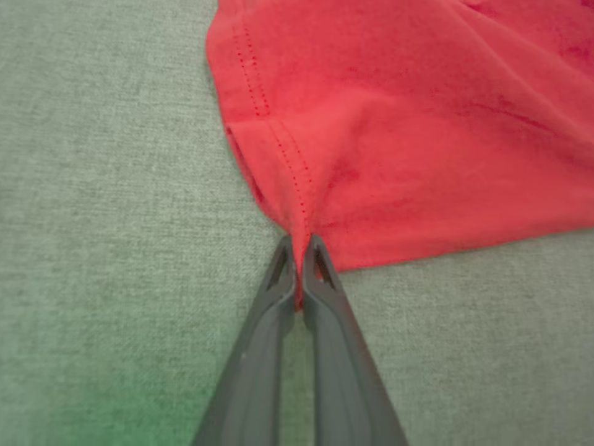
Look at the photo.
Give me the range from the camera to the spot at pixel <527, 51>. Roughly is fine.

Around 160 mm

Please report the distance between the lens and the spot at pixel <435, 194>. Roughly is fine.

Around 119 mm

Between the spot at pixel <297, 397> and the spot at pixel <20, 95>, what's the distance? Roughly is fine.

Around 133 mm

Which one is deeper in the image, the spot at pixel <288, 18> or the spot at pixel <116, 118>?

The spot at pixel <288, 18>

what is distance of the spot at pixel <110, 265> to the camera
Roughly is fine.

Around 83 mm

